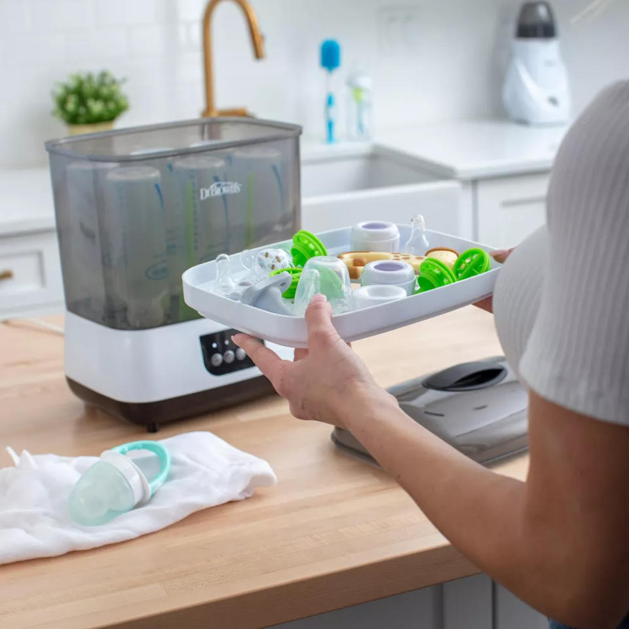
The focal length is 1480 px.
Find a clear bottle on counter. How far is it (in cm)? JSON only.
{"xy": [359, 106], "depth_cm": 307.8}
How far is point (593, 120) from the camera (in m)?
1.06
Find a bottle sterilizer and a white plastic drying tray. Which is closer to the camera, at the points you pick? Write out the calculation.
Bottle sterilizer: at (151, 249), depth ≈ 163.2 cm
White plastic drying tray: at (342, 322), depth ≈ 138.0 cm
Comparison: 138.0 < 163.2
Closer to the camera: white plastic drying tray
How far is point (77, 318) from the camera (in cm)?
167.7
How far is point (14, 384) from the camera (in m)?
1.74
